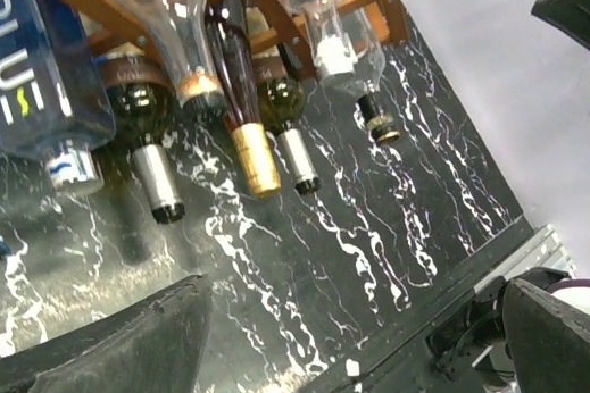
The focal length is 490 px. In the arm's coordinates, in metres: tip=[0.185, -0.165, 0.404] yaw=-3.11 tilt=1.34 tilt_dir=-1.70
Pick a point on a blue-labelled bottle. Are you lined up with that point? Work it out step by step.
Blue-labelled bottle: at (39, 78)
Where the gripper would land if lowered straight down: (114, 385)
Error right in the image ≈ -0.111 m
Error up in the image ≈ 0.180 m
Image right, in the arm's axes = (cos(yaw), sin(yaw)) = (cos(-3.11), sin(-3.11)) = (-1.000, -0.032)
Image up, in the arm's axes = (-sin(yaw), cos(yaw)) = (0.032, -1.000)
Move = error right × image right + error up × image up = -0.111 × (-1.000, -0.032) + 0.180 × (0.032, -1.000) = (0.117, -0.176) m
Target = tip + move = (0.185, -0.165) + (0.117, -0.176) = (0.302, -0.341) m
Distance to move = √(0.117² + (-0.176)²) = 0.211 m
Lined up (within 0.02 m)? 0.211 ≥ 0.02, so no
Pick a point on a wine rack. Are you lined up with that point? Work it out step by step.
Wine rack: at (92, 2)
Where the gripper would land if lowered straight down: (114, 385)
Error right in the image ≈ -0.094 m
Error up in the image ≈ 0.234 m
Image right, in the arm's axes = (cos(yaw), sin(yaw)) = (cos(-3.11), sin(-3.11)) = (-1.000, -0.032)
Image up, in the arm's axes = (-sin(yaw), cos(yaw)) = (0.032, -1.000)
Move = error right × image right + error up × image up = -0.094 × (-1.000, -0.032) + 0.234 × (0.032, -1.000) = (0.101, -0.231) m
Target = tip + move = (0.185, -0.165) + (0.101, -0.231) = (0.286, -0.396) m
Distance to move = √(0.101² + (-0.231)²) = 0.252 m
Lined up (within 0.02 m)? 0.252 ≥ 0.02, so no
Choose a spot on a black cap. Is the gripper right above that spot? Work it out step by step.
Black cap: at (168, 215)
Where the gripper would land if lowered straight down: (114, 385)
Error right in the image ≈ 0.003 m
Error up in the image ≈ 0.140 m
Image right, in the arm's axes = (cos(yaw), sin(yaw)) = (cos(-3.11), sin(-3.11)) = (-1.000, -0.032)
Image up, in the arm's axes = (-sin(yaw), cos(yaw)) = (0.032, -1.000)
Move = error right × image right + error up × image up = 0.003 × (-1.000, -0.032) + 0.140 × (0.032, -1.000) = (0.001, -0.140) m
Target = tip + move = (0.185, -0.165) + (0.001, -0.140) = (0.186, -0.305) m
Distance to move = √(0.001² + (-0.140)²) = 0.140 m
Lined up (within 0.02 m)? 0.140 ≥ 0.02, so no
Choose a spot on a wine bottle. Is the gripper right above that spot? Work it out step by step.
Wine bottle: at (280, 88)
Where the gripper would land if lowered straight down: (114, 385)
Error right in the image ≈ 0.091 m
Error up in the image ≈ 0.307 m
Image right, in the arm's axes = (cos(yaw), sin(yaw)) = (cos(-3.11), sin(-3.11)) = (-1.000, -0.032)
Image up, in the arm's axes = (-sin(yaw), cos(yaw)) = (0.032, -1.000)
Move = error right × image right + error up × image up = 0.091 × (-1.000, -0.032) + 0.307 × (0.032, -1.000) = (-0.081, -0.310) m
Target = tip + move = (0.185, -0.165) + (-0.081, -0.310) = (0.104, -0.475) m
Distance to move = √((-0.081)² + (-0.310)²) = 0.320 m
Lined up (within 0.02 m)? 0.320 ≥ 0.02, so no
